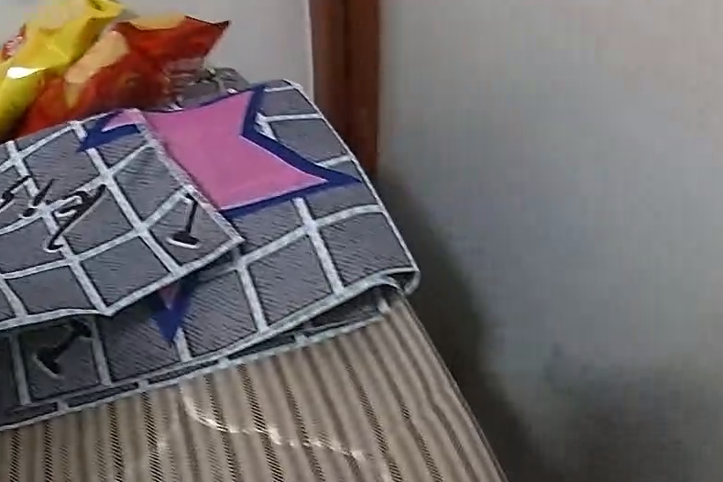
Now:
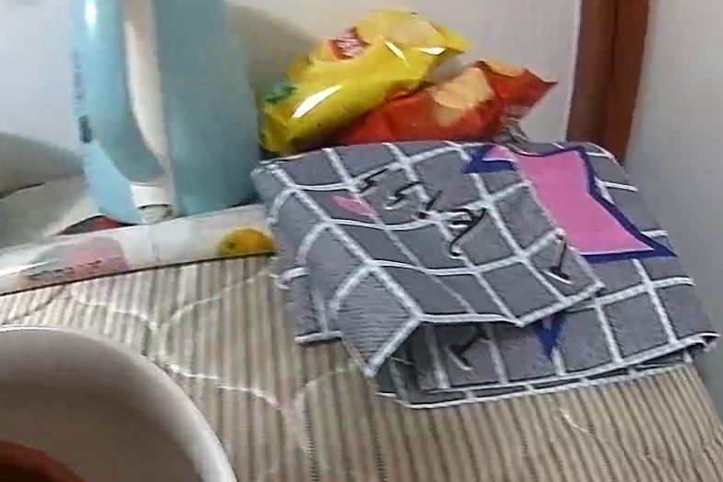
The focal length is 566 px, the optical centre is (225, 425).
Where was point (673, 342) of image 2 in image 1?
[339, 290]
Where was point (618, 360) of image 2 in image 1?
[264, 328]
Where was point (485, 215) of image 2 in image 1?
[103, 193]
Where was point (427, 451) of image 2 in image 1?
[5, 478]
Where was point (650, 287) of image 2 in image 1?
[312, 228]
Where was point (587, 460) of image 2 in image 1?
[205, 464]
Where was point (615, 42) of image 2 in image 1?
out of view
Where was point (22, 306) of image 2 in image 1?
out of view
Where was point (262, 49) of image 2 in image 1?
out of view
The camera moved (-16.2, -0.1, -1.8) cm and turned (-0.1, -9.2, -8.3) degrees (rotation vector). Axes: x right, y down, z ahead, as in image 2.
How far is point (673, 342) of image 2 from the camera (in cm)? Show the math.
Match in image 1: (339, 290)
Lens distortion: too large to triangulate
Depth by eye ≈ 24.8 cm
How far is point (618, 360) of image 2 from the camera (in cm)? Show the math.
Match in image 1: (264, 328)
Lens distortion: too large to triangulate
Depth by eye ≈ 26.7 cm
